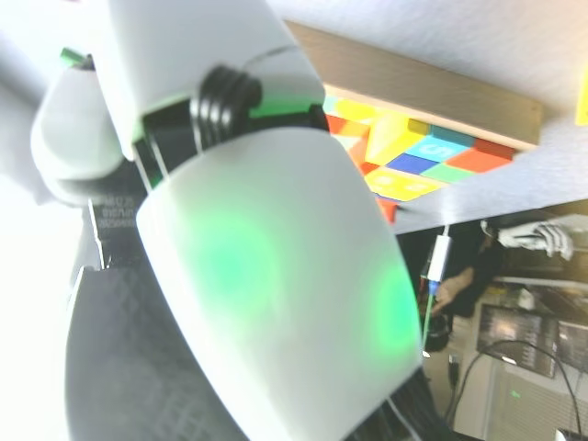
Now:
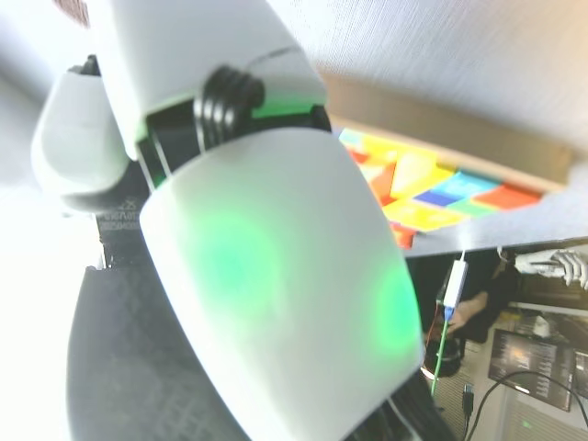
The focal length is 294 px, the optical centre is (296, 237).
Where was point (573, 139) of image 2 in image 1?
[545, 94]
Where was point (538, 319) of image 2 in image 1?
[523, 292]
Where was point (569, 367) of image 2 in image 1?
[553, 336]
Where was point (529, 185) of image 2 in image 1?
[501, 144]
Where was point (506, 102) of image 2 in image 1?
[475, 55]
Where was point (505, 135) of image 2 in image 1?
[476, 92]
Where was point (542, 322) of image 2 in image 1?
[527, 295]
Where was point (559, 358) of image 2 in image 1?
[543, 329]
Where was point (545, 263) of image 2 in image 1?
[527, 236]
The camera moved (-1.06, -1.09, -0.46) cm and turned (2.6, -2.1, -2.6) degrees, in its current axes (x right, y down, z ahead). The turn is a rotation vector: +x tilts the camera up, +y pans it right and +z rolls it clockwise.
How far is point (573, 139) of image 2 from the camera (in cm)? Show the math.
Same point in image 1: (545, 94)
Lens distortion: too large to triangulate
Depth by eye ~ 16.4 cm
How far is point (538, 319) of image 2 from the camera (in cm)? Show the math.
Same point in image 1: (523, 292)
Lens distortion: too large to triangulate
Depth by eye ~ 176.7 cm
